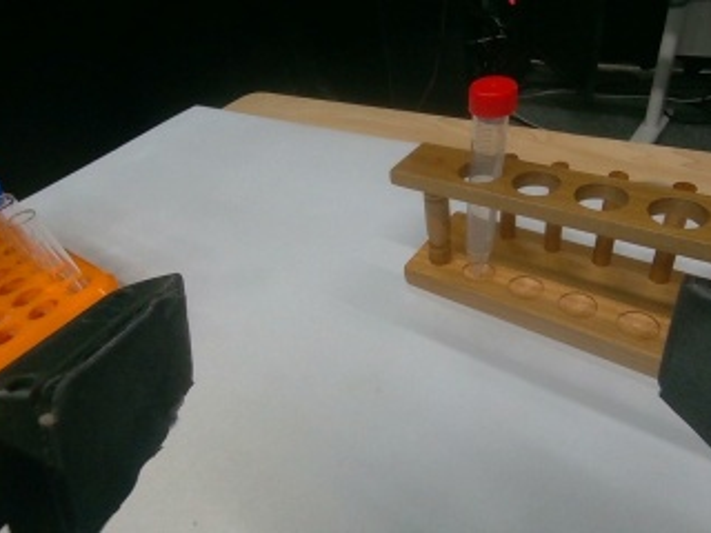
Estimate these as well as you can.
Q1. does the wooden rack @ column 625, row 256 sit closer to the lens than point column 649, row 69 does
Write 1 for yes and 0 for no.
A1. 1

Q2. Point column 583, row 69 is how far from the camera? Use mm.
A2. 1549 millimeters

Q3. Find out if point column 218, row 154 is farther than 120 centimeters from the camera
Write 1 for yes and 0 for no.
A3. 0

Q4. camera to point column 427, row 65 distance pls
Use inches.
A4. 60 inches

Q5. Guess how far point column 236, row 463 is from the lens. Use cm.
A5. 24 centimeters

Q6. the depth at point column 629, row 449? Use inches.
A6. 8 inches

